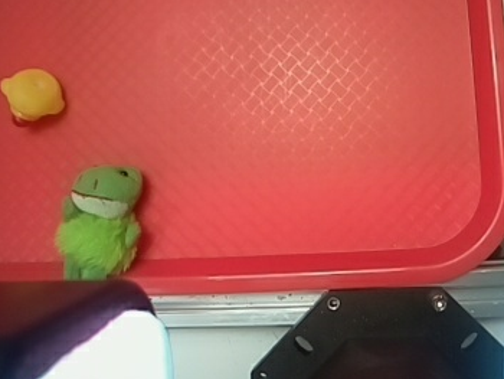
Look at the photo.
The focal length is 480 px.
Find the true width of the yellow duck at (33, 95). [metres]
0.035 m wide.

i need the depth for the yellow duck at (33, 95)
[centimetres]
Depth: 30.3 cm.

